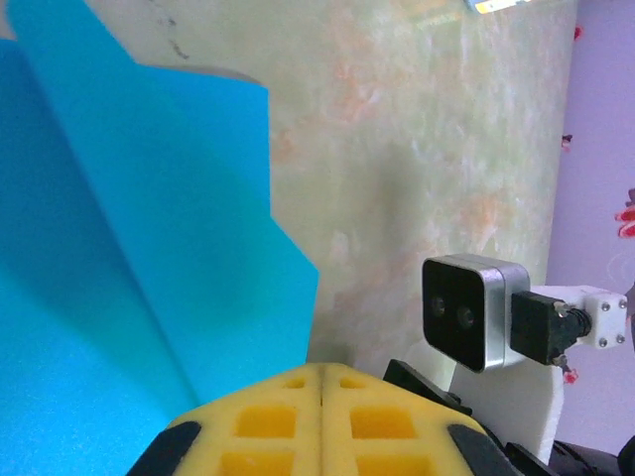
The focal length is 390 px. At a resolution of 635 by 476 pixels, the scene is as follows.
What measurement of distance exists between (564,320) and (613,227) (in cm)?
54.1

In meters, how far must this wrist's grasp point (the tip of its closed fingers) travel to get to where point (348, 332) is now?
0.104

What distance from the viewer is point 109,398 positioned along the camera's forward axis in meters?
0.108

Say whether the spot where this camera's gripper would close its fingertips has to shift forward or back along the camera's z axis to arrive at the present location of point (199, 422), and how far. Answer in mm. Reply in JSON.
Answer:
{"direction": "back", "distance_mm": 31}

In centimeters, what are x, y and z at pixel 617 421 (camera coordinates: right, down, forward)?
(42.2, 25.9, 54.4)

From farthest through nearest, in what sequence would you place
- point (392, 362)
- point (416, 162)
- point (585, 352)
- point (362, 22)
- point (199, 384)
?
point (585, 352)
point (416, 162)
point (392, 362)
point (362, 22)
point (199, 384)

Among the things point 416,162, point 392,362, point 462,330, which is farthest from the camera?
point 416,162

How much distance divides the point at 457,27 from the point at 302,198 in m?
0.190

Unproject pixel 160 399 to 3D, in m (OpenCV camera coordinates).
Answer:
(-0.049, 0.050, 0.119)

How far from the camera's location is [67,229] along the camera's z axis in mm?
97

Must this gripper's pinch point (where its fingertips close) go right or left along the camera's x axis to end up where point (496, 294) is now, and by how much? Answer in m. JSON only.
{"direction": "right", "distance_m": 0.067}

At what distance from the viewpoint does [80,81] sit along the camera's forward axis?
0.094 m

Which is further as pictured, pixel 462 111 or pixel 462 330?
pixel 462 111

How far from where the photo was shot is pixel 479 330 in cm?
15.0

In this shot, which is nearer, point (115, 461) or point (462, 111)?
point (115, 461)

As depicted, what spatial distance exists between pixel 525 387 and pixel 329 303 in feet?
0.290

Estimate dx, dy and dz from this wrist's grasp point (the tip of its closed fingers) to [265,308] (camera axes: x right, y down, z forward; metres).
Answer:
(-0.021, -0.003, 0.050)

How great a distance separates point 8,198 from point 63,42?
0.127ft

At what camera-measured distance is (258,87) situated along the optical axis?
0.136 meters

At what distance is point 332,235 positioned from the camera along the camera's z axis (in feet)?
0.590

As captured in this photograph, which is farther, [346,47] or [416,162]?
[416,162]

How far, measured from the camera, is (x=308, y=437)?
0.200 ft

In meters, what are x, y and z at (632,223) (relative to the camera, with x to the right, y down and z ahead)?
(0.447, -0.020, 0.547)

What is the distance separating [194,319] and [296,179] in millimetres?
67

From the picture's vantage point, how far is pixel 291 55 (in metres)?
0.149

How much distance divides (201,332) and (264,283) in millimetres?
29

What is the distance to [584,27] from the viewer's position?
60.9 cm
